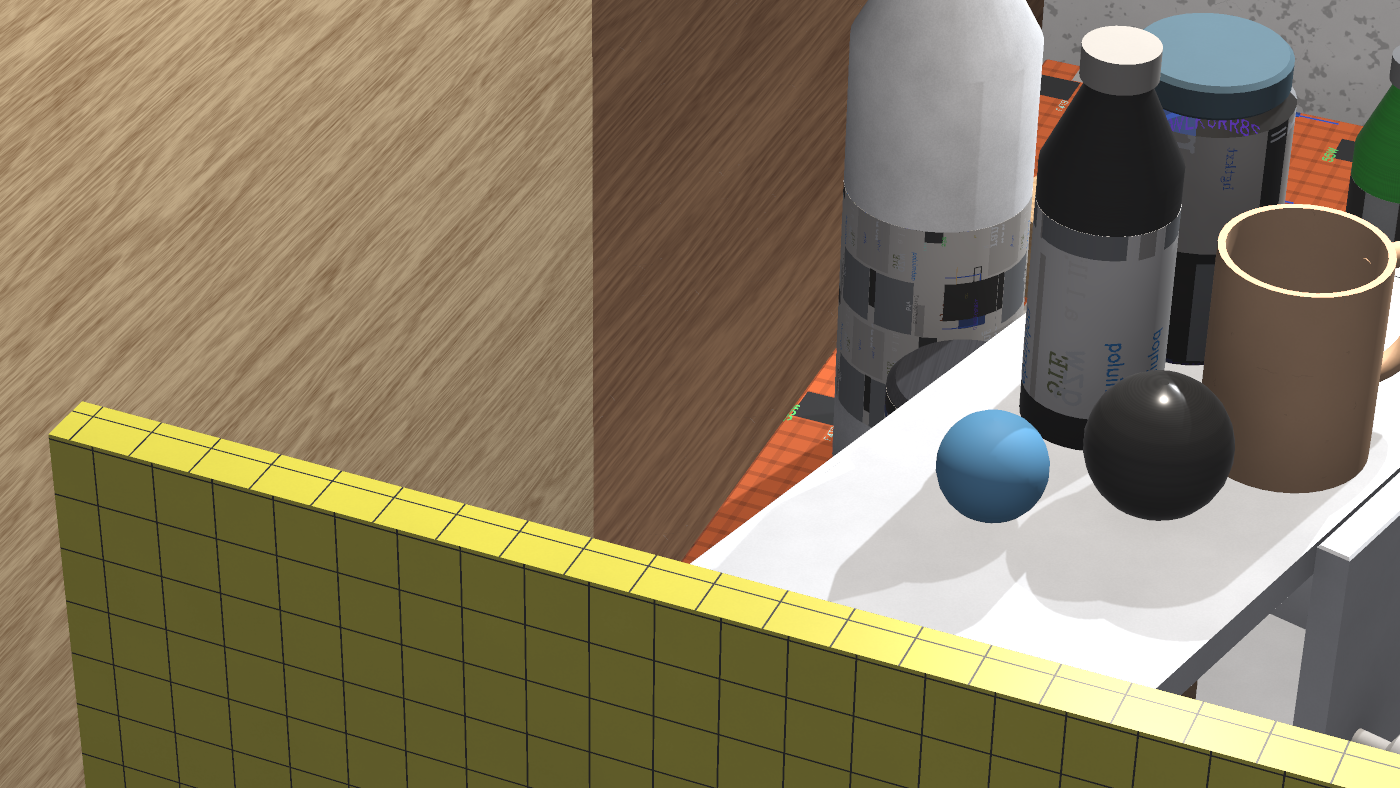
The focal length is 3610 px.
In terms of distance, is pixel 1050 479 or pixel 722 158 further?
pixel 722 158

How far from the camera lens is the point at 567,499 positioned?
7.845 feet

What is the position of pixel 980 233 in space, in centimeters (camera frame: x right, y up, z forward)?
(12.8, 7.3, 164.9)

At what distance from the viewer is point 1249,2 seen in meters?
2.059

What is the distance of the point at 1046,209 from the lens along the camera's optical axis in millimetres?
1360

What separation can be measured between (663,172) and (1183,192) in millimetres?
2285

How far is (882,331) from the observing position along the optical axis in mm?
1684

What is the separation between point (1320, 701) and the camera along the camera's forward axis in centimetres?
138.9

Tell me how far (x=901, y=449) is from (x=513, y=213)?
0.818m

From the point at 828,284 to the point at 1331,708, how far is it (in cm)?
212.7

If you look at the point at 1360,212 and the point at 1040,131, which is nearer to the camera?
the point at 1360,212

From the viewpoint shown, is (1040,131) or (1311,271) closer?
(1311,271)

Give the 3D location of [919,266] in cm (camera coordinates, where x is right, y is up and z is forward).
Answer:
(10.1, 5.8, 165.6)

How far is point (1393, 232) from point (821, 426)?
29.9 centimetres

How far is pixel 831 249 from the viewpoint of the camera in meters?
3.556

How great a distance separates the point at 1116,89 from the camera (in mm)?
1328

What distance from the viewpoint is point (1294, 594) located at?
1628 millimetres
